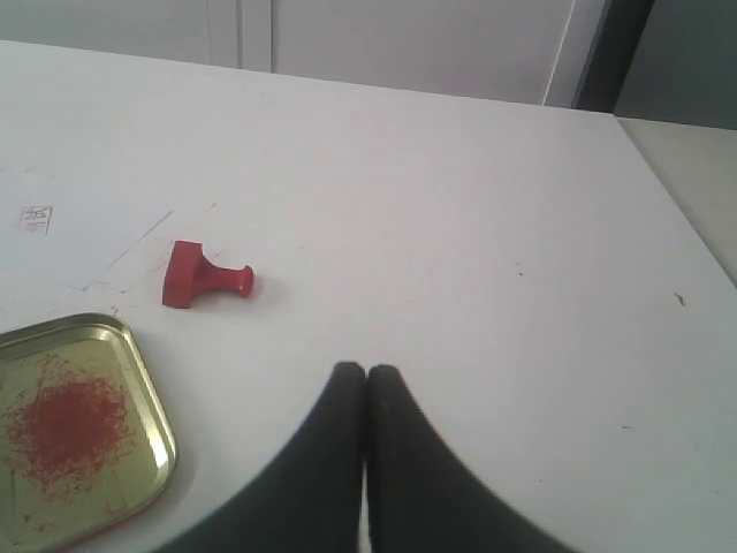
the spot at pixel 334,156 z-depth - 0.541 m
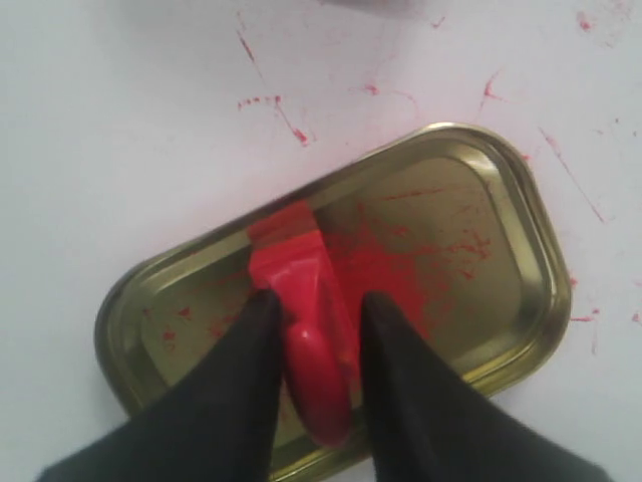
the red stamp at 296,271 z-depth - 0.126 m
